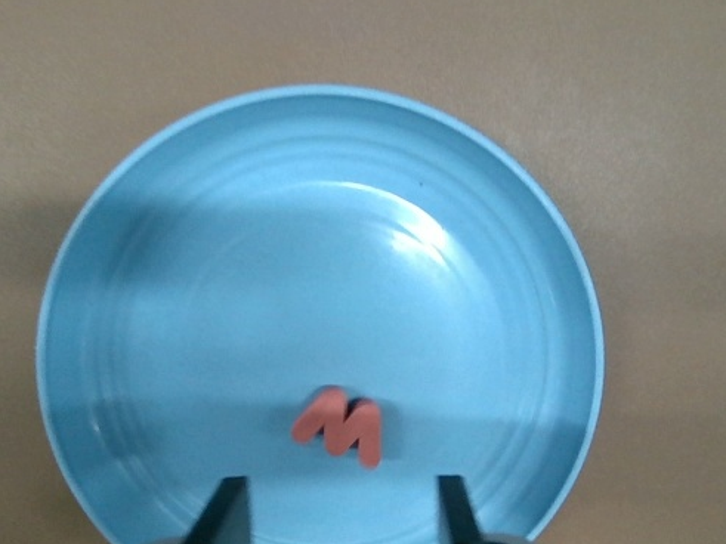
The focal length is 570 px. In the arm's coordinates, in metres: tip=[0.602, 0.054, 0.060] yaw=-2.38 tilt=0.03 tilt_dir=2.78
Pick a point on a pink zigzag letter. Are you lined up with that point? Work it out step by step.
Pink zigzag letter: pixel (326, 416)
Going straight down, the gripper lands at: (348, 430)
Error right in the picture ≈ -0.008 m
Error up in the picture ≈ 0.005 m
Picture right, in the arm's axes = (cos(yaw), sin(yaw)) = (cos(-2.38), sin(-2.38)) = (-0.724, -0.690)
Picture up, in the arm's axes = (-sin(yaw), cos(yaw)) = (0.690, -0.724)
Move = error right × picture right + error up × picture up = -0.008 × (-0.724, -0.690) + 0.005 × (0.690, -0.724) = (0.009, 0.002) m
Goal = tip + move = (0.602, 0.054) + (0.009, 0.002) = (0.611, 0.056) m
Distance to move = √(0.009² + 0.002²) = 0.009 m
Lined up (within 0.02 m)? 0.009 < 0.02, so yes
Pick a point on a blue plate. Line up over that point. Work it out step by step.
Blue plate: pixel (303, 238)
Going straight down, the gripper lands at: (348, 430)
Error right in the picture ≈ -0.015 m
Error up in the picture ≈ 0.071 m
Picture right, in the arm's axes = (cos(yaw), sin(yaw)) = (cos(-2.38), sin(-2.38)) = (-0.724, -0.690)
Picture up, in the arm's axes = (-sin(yaw), cos(yaw)) = (0.690, -0.724)
Move = error right × picture right + error up × picture up = -0.015 × (-0.724, -0.690) + 0.071 × (0.690, -0.724) = (0.060, -0.041) m
Goal = tip + move = (0.602, 0.054) + (0.060, -0.041) = (0.662, 0.013) m
Distance to move = √(0.060² + (-0.041)²) = 0.073 m
Lined up already (within 0.02 m)? 0.073 ≥ 0.02, so no
